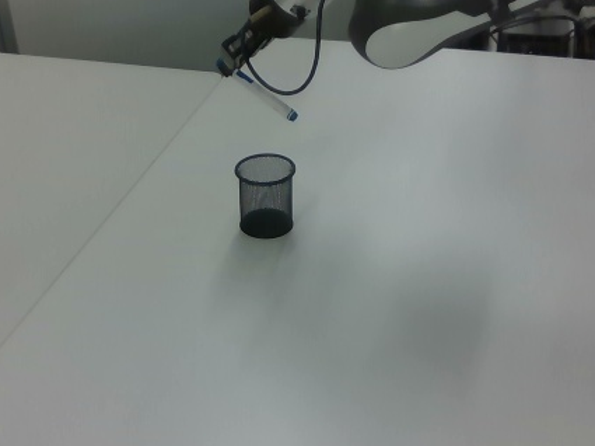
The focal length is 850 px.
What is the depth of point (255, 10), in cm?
108.3
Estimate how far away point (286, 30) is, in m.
1.086
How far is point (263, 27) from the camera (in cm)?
108.8
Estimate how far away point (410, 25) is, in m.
0.928
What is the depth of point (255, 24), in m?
1.093
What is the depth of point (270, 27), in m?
1.084
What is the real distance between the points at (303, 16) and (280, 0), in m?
0.033
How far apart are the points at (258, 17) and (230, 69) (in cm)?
12.8
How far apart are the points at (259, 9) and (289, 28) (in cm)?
4.5
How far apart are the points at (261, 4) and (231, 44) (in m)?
0.066
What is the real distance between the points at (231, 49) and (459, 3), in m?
0.313
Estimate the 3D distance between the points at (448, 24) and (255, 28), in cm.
26.7
